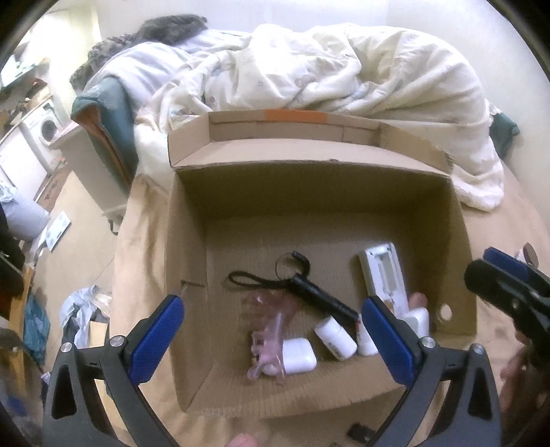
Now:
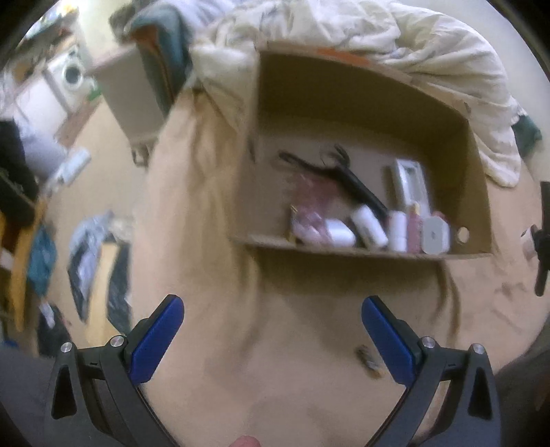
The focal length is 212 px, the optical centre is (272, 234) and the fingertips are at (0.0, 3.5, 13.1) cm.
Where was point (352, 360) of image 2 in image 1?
out of view
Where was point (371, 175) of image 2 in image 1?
[337, 271]
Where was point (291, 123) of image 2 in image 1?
[240, 230]
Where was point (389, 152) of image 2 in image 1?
[358, 235]
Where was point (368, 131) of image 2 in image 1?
[331, 216]
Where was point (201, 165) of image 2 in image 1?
[158, 280]
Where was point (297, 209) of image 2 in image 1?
[255, 337]
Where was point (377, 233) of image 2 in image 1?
[344, 346]
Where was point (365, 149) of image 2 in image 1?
[329, 240]
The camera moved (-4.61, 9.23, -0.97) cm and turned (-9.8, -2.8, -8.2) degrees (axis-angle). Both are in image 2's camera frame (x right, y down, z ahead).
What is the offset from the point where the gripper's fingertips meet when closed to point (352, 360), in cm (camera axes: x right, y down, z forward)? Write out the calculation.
Same point in image 1: out of view, so can't triangulate
Estimated depth ≈ 17.8 cm
Right of the camera ≈ 8.2 cm
Down from the camera ≈ 12.9 cm
From the fingertips = (right, down, depth) - fingertips = (8.2, 12.9, 17.8) - (0.0, 3.5, 13.1) = (8.2, 9.4, 4.7) cm
Would closing now pinch that exact spot? no
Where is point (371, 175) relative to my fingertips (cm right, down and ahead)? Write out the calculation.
Same point in image 1: (337, 271)
Lens distortion: too large to triangulate
Estimated depth ≈ 24.4 cm
Right of the camera ≈ 12.7 cm
Down from the camera ≈ -7.5 cm
From the fingertips = (right, down, depth) - fingertips = (12.7, -7.5, 24.4) - (0.0, 3.5, 13.1) = (12.7, -11.0, 11.3) cm
Would closing now pinch that exact spot? no
